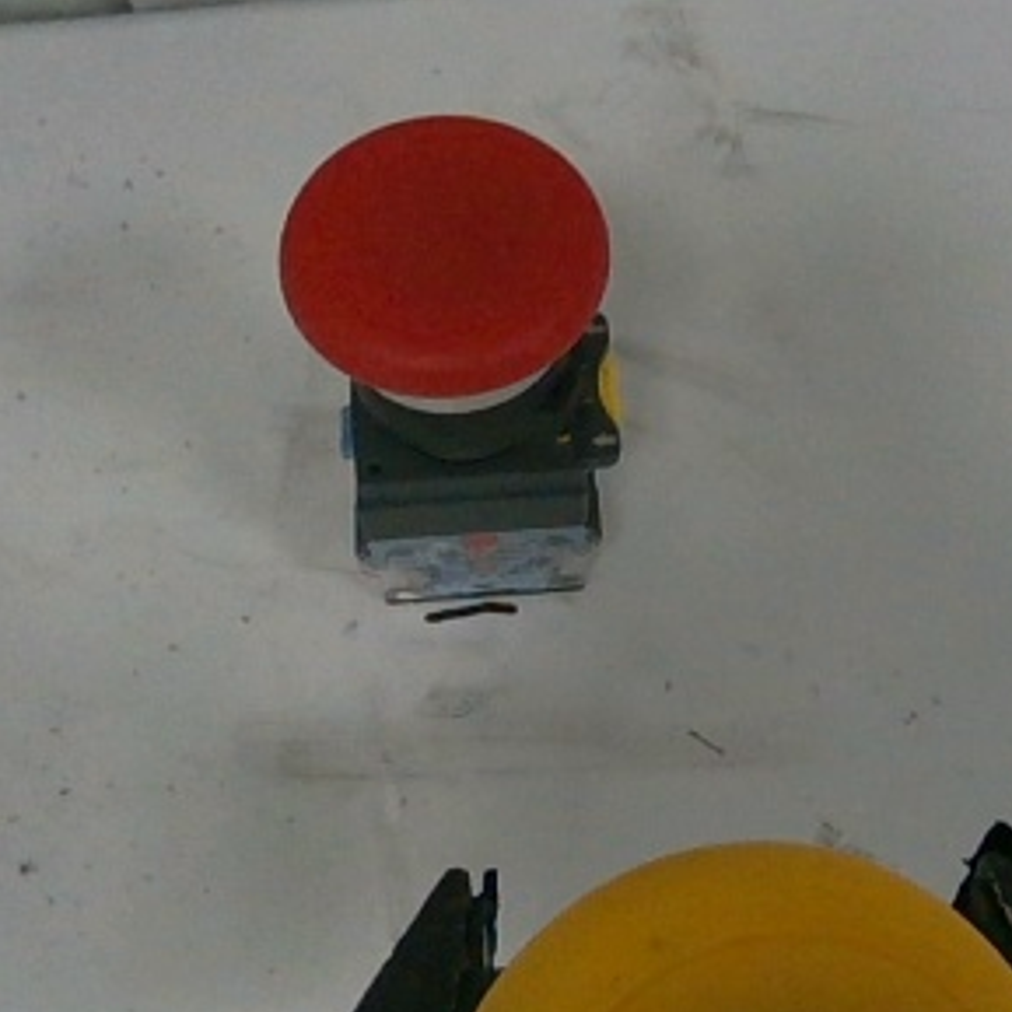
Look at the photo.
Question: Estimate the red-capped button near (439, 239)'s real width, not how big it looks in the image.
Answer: 36 mm

